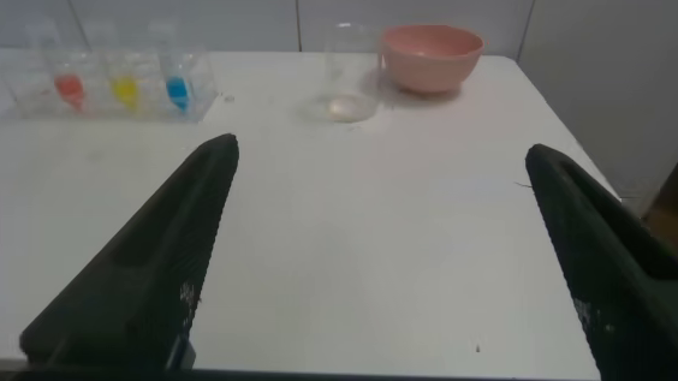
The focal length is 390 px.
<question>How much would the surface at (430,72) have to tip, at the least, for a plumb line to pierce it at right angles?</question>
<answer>Approximately 71 degrees.</answer>
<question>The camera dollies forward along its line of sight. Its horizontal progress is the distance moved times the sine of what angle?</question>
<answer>Approximately 49 degrees.</answer>
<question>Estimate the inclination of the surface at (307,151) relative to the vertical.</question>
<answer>Approximately 90 degrees.</answer>
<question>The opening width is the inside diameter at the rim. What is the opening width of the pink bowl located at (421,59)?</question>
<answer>Approximately 0.142 meters.</answer>
